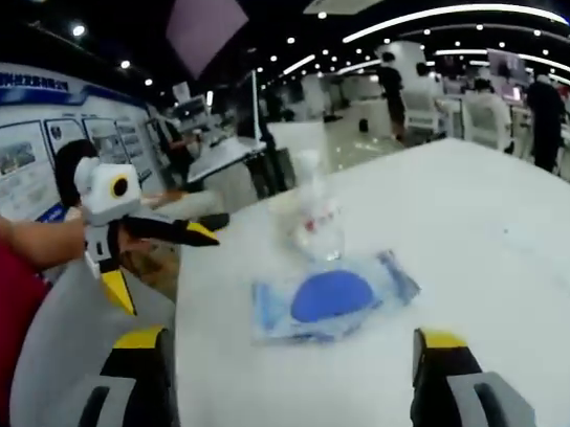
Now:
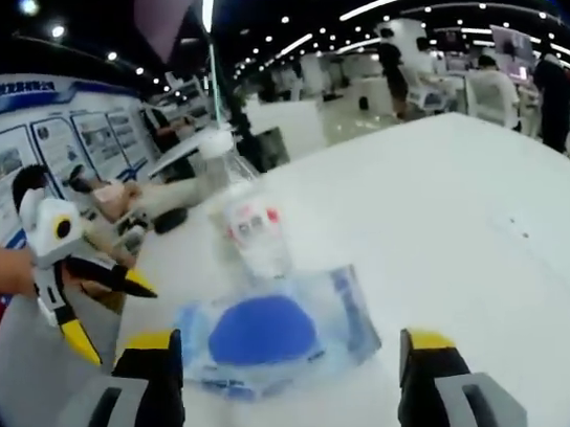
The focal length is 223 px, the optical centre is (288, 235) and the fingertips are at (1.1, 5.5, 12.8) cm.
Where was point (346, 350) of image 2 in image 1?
[396, 297]
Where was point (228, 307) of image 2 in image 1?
[302, 281]
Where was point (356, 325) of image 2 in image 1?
[401, 282]
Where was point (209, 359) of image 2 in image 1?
[292, 319]
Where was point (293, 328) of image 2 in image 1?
[356, 289]
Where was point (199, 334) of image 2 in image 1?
[280, 303]
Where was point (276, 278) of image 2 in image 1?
[333, 260]
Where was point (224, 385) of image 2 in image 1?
[310, 335]
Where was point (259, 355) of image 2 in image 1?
[333, 310]
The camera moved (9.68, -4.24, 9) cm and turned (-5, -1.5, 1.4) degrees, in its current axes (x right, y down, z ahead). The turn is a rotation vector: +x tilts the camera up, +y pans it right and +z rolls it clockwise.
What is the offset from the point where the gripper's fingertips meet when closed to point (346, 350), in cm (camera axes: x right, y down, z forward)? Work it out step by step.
In image 1: (396, 297)
Lens distortion: noticeable, but triangulation still works here
Corrected for the turn = (396, 297) rotated by (5, 1.5, -1.4) degrees = (402, 274)
Shift in y = 274 - 350 = -76 px
Pixels from centre = 274 - 235 = 39 px
Depth = (focal length * move down - pixels from centre * move ahead) / shift = (223 * (-4.24) - 39 * 9) / (-76) = (-945.52 - 351) / (-76) = -1296.52 / (-76) = 17.1 cm
Right of the camera ~ 5.0 cm
Down from the camera ~ 10.0 cm
From the fingertips = (right, down, depth) - fingertips = (5.0, 10.0, 17.1) - (1.1, 5.5, 12.8) = (3.9, 4.5, 4.3) cm
Between the fingers? no
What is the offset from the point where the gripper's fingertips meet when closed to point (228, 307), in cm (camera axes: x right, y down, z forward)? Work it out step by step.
In image 1: (302, 281)
Lens distortion: small
Corrected for the turn = (302, 281) rotated by (5, 1.5, -1.4) degrees = (309, 261)
Shift in x = 309 - 228 = 81 px
Pixels from centre = 309 - 288 = 21 px
Depth = (focal length * move right - pixels from centre * move ahead) / shift = (223 * 9.68 - 21 * 9) / 81 = (2158.64 - 189) / 81 = 1969.64 / 81 = 24.3 cm
Right of the camera ~ -6.9 cm
Down from the camera ~ 8.4 cm
From the fingertips = (right, down, depth) - fingertips = (-6.9, 8.4, 24.3) - (1.1, 5.5, 12.8) = (-8.0, 2.9, 11.5) cm
Between the fingers? no
